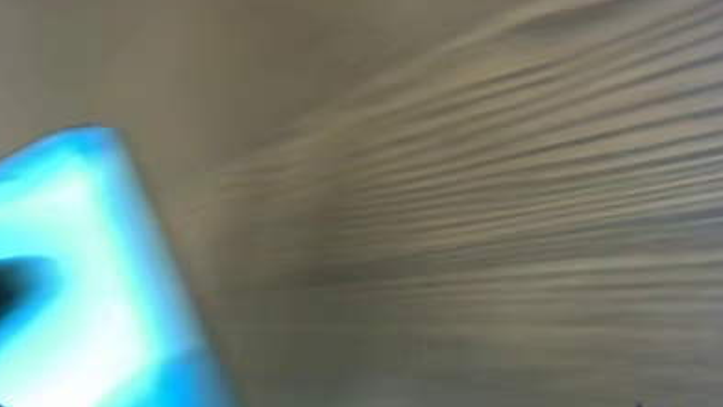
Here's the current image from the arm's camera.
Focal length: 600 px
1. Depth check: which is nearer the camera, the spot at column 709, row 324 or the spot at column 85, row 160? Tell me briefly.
It looks like the spot at column 709, row 324 is nearer.
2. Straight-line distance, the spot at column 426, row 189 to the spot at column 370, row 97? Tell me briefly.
About 5.2 centimeters, straight-line.
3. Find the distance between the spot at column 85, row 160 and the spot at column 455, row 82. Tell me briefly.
I'd say 12.7 centimeters.
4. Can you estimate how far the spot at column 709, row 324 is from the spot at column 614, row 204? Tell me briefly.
3.9 centimeters
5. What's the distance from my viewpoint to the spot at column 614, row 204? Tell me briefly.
About 17.2 centimeters.
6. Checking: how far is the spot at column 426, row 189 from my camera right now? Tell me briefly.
Close to 23.2 centimeters.
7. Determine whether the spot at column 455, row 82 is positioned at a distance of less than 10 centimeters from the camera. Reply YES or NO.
NO
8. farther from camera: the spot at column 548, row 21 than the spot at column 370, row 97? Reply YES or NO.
NO
